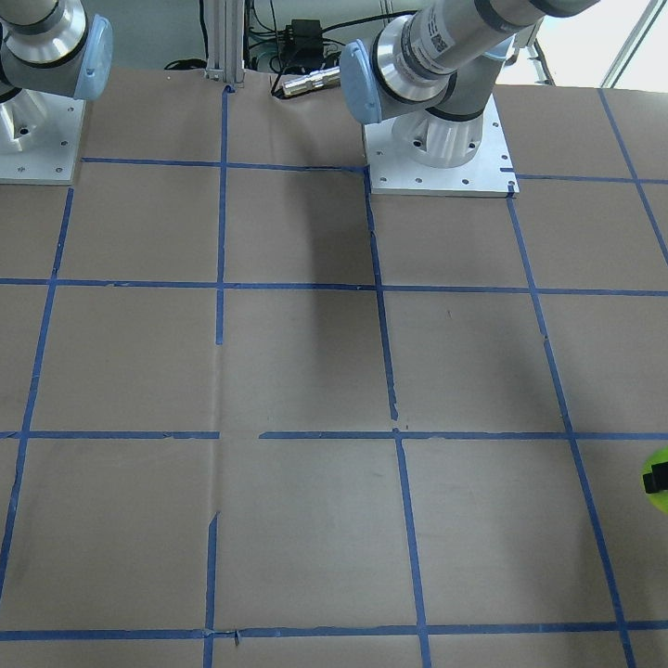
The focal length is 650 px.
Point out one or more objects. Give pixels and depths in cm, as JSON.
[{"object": "aluminium frame post", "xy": [224, 19], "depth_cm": 109.2}, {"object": "silver cable connector", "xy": [317, 80], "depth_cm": 117.6}, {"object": "black power adapter", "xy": [306, 33], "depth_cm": 224.9}]
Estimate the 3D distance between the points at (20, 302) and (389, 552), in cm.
61.5
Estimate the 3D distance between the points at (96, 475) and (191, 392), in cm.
16.3
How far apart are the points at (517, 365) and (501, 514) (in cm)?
22.6
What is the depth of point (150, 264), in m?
0.983
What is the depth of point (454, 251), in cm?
102.7
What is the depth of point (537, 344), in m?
0.943
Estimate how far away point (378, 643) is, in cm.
73.7
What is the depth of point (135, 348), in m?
0.911
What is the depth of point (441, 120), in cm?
104.3
